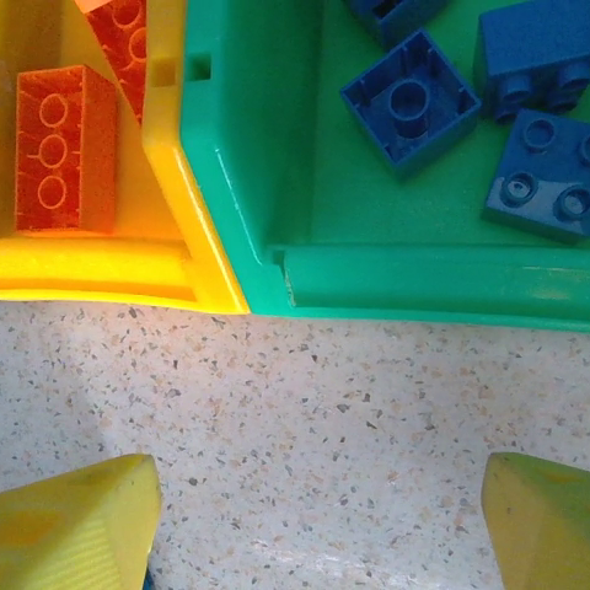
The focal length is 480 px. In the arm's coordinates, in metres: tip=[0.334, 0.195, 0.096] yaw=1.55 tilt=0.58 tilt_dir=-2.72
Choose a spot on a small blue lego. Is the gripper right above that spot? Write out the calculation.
Small blue lego: pixel (391, 21)
Spot straight below the gripper: (382, 409)
Gap right in the image ≈ 0.009 m
Gap up in the image ≈ 0.129 m
Image right, in the arm's axes = (cos(yaw), sin(yaw)) = (cos(1.55), sin(1.55)) = (0.021, 1.000)
Image up, in the arm's axes = (-sin(yaw), cos(yaw)) = (-1.000, 0.021)
Move = gap right × image right + gap up × image up = 0.009 × (0.021, 1.000) + 0.129 × (-1.000, 0.021) = (-0.129, 0.012) m
Goal = tip + move = (0.334, 0.195) + (-0.129, 0.012) = (0.205, 0.207) m
Length of the move = √((-0.129)² + 0.012²) = 0.130 m
Lined up (within 0.02 m)? 0.130 ≥ 0.02, so no
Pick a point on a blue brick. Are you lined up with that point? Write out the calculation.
Blue brick: pixel (413, 103)
Spot straight below the gripper: (382, 409)
Gap right in the image ≈ 0.016 m
Gap up in the image ≈ 0.102 m
Image right, in the arm's axes = (cos(yaw), sin(yaw)) = (cos(1.55), sin(1.55)) = (0.021, 1.000)
Image up, in the arm's axes = (-sin(yaw), cos(yaw)) = (-1.000, 0.021)
Move = gap right × image right + gap up × image up = 0.016 × (0.021, 1.000) + 0.102 × (-1.000, 0.021) = (-0.102, 0.018) m
Goal = tip + move = (0.334, 0.195) + (-0.102, 0.018) = (0.232, 0.213) m
Length of the move = √((-0.102)² + 0.018²) = 0.104 m
Lined up (within 0.02 m)? 0.104 ≥ 0.02, so no
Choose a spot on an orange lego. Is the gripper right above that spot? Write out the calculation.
Orange lego: pixel (66, 110)
Spot straight below the gripper: (382, 409)
Gap right in the image ≈ -0.114 m
Gap up in the image ≈ 0.115 m
Image right, in the arm's axes = (cos(yaw), sin(yaw)) = (cos(1.55), sin(1.55)) = (0.021, 1.000)
Image up, in the arm's axes = (-sin(yaw), cos(yaw)) = (-1.000, 0.021)
Move = gap right × image right + gap up × image up = -0.114 × (0.021, 1.000) + 0.115 × (-1.000, 0.021) = (-0.117, -0.112) m
Goal = tip + move = (0.334, 0.195) + (-0.117, -0.112) = (0.217, 0.083) m
Length of the move = √((-0.117)² + (-0.112)²) = 0.162 m
Lined up (within 0.02 m)? 0.162 ≥ 0.02, so no
